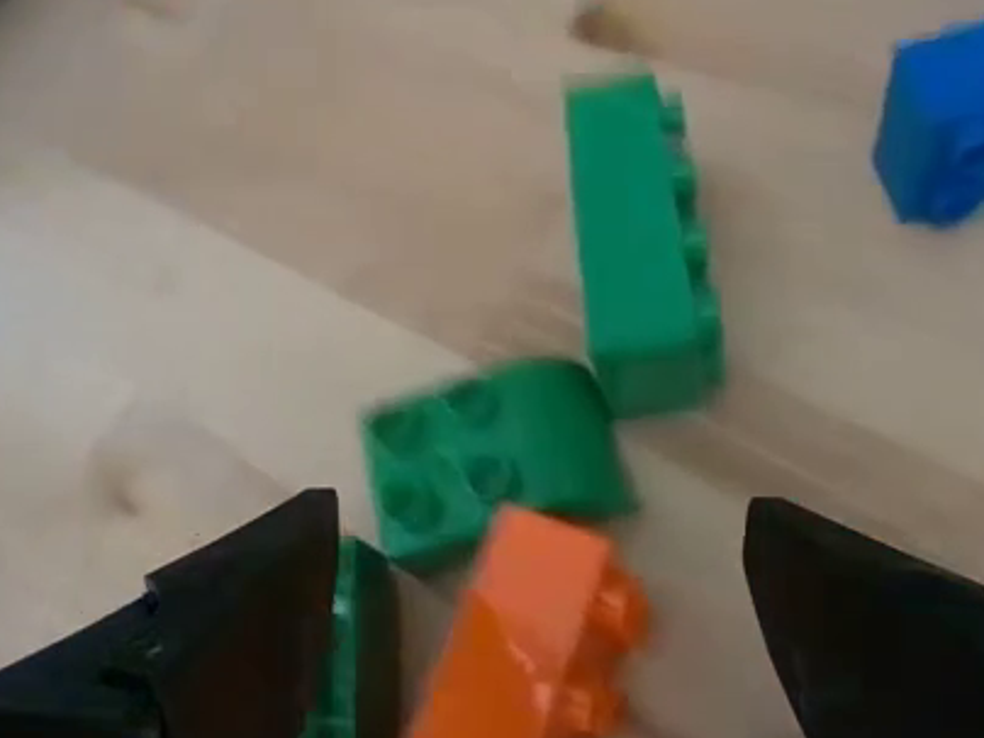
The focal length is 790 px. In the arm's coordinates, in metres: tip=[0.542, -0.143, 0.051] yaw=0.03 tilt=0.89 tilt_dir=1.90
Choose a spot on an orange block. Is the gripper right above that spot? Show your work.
Orange block: pixel (517, 683)
Where the gripper would land: (576, 563)
Offset right in the picture ≈ -0.010 m
Offset up in the picture ≈ -0.017 m
Picture right, in the arm's axes = (cos(yaw), sin(yaw)) = (cos(0.03), sin(0.03)) = (1.000, 0.030)
Picture up, in the arm's axes = (-sin(yaw), cos(yaw)) = (-0.030, 1.000)
Move = offset right * picture right + offset up * picture up = -0.010 * (1.000, 0.030) + (-0.017) * (-0.030, 1.000) = (-0.009, -0.017) m
Goal = tip + move = (0.542, -0.143) + (-0.009, -0.017) = (0.533, -0.160) m
Length of the move = sqrt((-0.009)^2 + (-0.017)^2) = 0.019 m
Lined up (within 0.02 m)? 0.019 < 0.02, so yes
